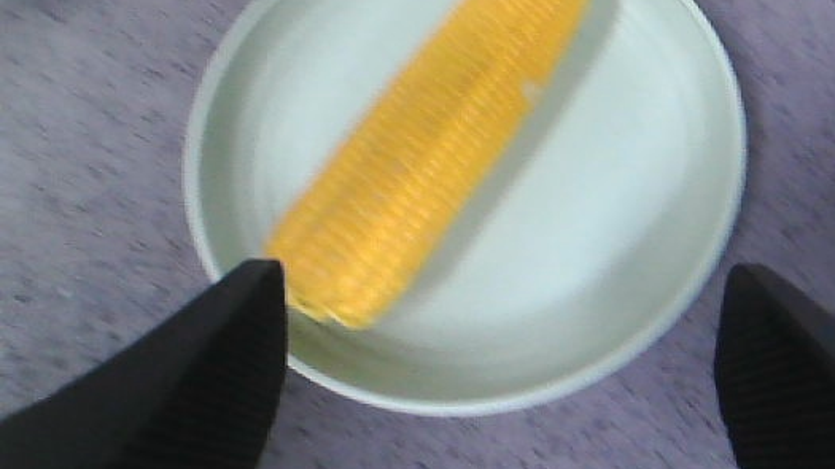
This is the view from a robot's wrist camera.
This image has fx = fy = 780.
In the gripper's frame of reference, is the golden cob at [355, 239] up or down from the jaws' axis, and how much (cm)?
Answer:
down: 4.9 centimeters
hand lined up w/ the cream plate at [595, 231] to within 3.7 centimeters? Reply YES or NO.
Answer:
NO
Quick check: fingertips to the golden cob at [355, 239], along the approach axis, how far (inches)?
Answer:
4.3 inches
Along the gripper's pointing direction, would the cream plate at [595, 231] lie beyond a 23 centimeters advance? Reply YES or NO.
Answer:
NO
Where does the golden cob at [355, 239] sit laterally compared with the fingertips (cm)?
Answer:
left: 4.6 centimeters
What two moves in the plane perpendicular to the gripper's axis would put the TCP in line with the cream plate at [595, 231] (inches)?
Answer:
right: 1.3 inches; down: 2.7 inches
